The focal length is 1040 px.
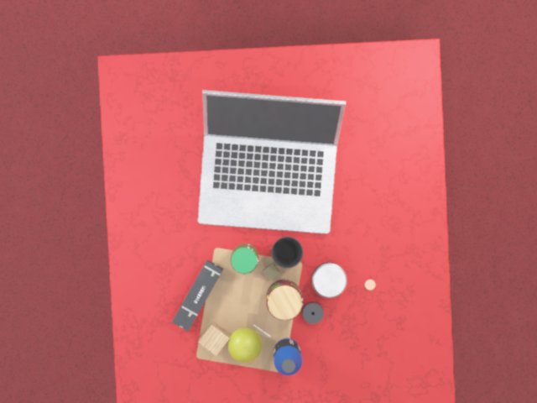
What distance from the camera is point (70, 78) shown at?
3210mm

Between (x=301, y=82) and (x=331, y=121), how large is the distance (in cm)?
16.6

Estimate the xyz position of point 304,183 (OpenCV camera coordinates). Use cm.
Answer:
(8.9, -4.4, 252.9)

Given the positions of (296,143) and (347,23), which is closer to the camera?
(296,143)

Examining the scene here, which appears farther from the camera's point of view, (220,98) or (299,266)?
(299,266)

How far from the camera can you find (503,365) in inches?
127.68

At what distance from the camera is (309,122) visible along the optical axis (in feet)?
7.984

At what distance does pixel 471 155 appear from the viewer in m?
3.220

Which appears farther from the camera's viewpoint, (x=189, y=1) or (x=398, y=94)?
(x=189, y=1)

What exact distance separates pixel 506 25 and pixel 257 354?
1383mm

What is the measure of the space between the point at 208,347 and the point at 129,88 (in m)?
0.656

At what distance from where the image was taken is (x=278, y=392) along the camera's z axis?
2560 mm

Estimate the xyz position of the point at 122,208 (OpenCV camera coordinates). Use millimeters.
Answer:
(-359, 17, 2543)

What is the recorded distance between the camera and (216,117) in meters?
2.439

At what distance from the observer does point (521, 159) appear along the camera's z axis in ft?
10.565

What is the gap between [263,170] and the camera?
252.7cm

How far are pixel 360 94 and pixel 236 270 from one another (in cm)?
52.8
